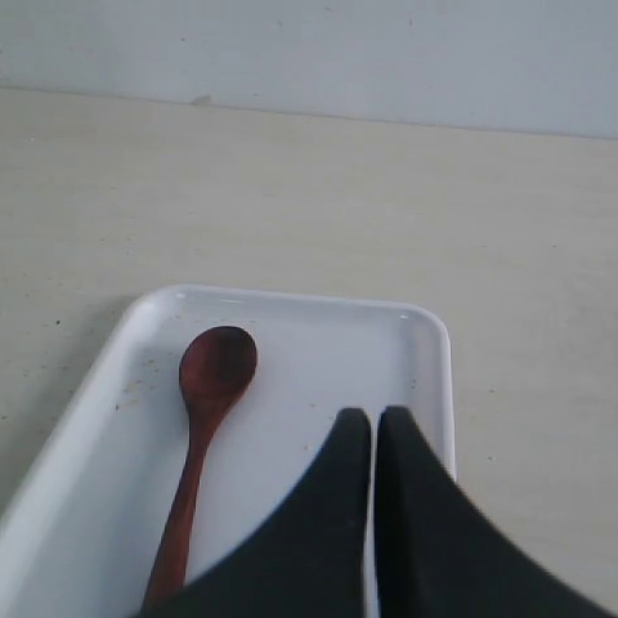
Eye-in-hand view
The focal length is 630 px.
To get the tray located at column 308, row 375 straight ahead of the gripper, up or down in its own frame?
In the end effector's frame, pointing straight at the tray located at column 308, row 375 requires the gripper to move down.
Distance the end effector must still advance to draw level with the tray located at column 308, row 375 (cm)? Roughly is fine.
The forward offset of the tray located at column 308, row 375 from the gripper's fingertips along the approach axis is 23 centimeters.
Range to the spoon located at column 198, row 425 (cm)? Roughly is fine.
The picture puts the spoon located at column 198, row 425 at a depth of 33 centimeters.
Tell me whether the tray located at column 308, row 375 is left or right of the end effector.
Measured against the claw, the tray located at column 308, row 375 lies left.
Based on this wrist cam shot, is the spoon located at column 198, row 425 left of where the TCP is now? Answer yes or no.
Yes
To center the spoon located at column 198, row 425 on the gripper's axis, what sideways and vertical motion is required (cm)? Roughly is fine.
The in-plane displacement from the gripper axis to the spoon located at column 198, row 425 amounts to 9 centimeters left and 11 centimeters down.
